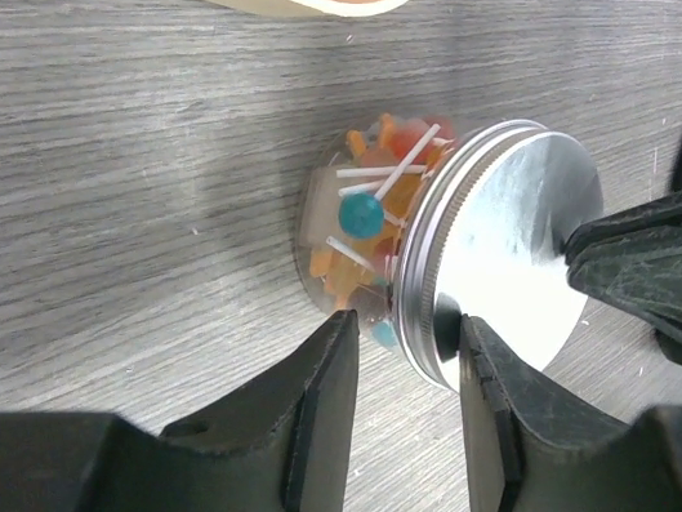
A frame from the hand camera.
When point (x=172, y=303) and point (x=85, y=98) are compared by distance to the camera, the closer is point (x=85, y=98).
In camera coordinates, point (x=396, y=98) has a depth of 0.197 m.
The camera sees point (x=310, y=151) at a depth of 0.181 m.
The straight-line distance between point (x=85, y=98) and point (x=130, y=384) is 0.078 m.
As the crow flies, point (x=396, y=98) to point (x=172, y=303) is 0.101 m.
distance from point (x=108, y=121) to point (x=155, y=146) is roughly 0.012 m
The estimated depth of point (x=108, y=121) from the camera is 0.145 m.
